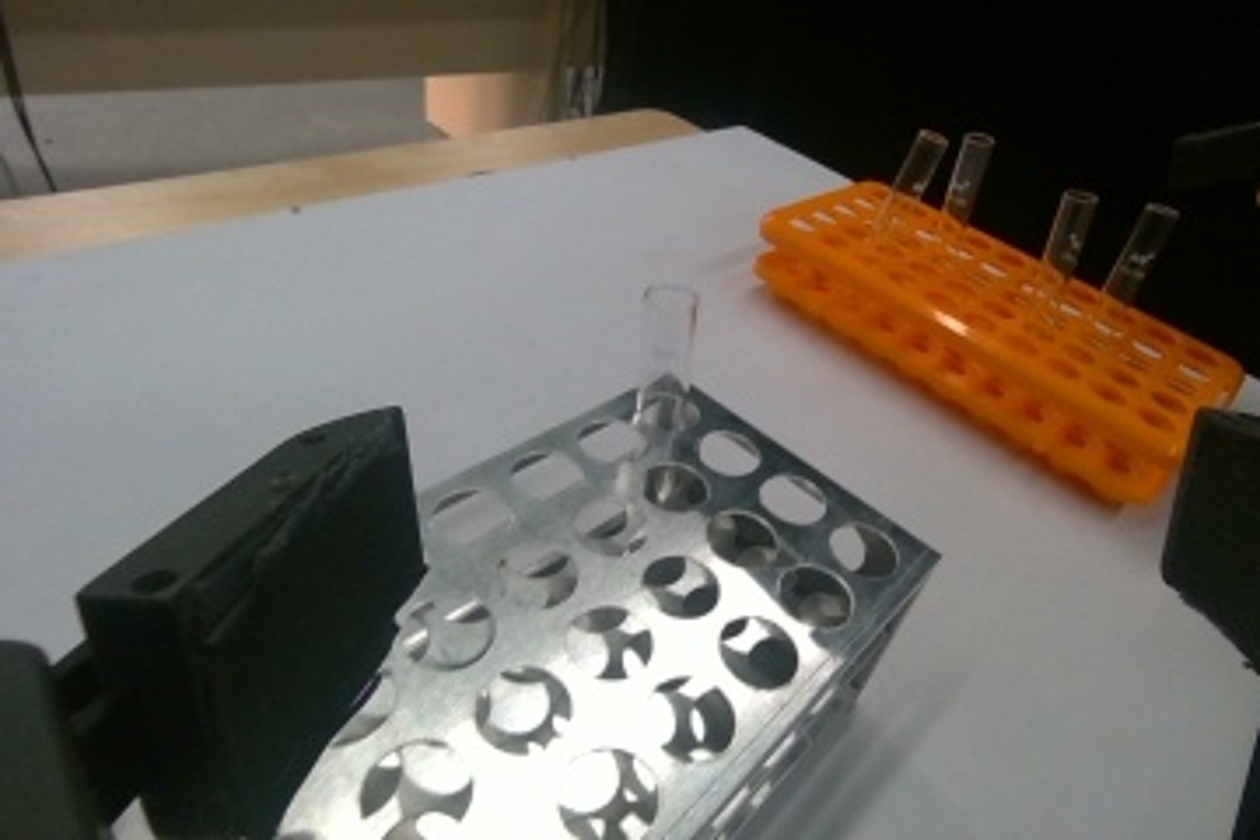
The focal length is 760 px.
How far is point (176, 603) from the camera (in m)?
0.054
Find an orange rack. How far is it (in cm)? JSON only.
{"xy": [1069, 372], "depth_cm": 36.0}
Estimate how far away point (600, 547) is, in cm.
18.4
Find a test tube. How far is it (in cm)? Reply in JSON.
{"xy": [670, 302], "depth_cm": 20.5}
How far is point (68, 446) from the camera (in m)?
0.265
